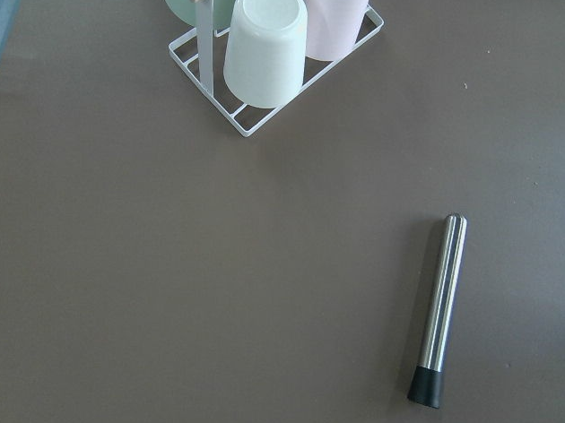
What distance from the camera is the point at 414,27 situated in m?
0.534

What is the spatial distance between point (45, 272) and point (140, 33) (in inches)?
11.07

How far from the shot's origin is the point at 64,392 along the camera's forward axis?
391mm

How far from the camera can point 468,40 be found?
0.543 meters

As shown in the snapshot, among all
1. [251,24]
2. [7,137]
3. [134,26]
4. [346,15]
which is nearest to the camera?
[251,24]

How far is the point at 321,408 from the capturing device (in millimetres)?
423

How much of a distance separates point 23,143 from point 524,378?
59.7 cm

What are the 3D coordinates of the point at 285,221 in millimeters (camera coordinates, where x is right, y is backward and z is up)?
(3, -457, -11)

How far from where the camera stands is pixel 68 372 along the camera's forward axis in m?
0.394

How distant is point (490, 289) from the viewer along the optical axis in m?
0.478

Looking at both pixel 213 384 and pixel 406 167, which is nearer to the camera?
pixel 213 384

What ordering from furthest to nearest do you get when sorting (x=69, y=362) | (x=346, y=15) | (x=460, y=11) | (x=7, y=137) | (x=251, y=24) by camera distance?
1. (x=460, y=11)
2. (x=7, y=137)
3. (x=69, y=362)
4. (x=346, y=15)
5. (x=251, y=24)

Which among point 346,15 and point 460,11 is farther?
point 460,11

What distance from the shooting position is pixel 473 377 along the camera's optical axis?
454 mm

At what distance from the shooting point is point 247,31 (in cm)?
31.9

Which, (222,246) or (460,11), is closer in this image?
(222,246)

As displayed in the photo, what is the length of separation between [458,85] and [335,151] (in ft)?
0.618

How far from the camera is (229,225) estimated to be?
44.6 centimetres

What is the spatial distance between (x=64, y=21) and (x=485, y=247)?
545 millimetres

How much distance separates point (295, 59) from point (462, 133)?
26.9 centimetres

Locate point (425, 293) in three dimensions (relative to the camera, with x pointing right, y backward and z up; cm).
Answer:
(15.9, -46.5, -9.1)

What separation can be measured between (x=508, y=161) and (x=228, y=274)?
0.367m

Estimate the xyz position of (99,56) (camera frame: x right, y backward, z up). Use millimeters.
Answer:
(-203, -463, 173)
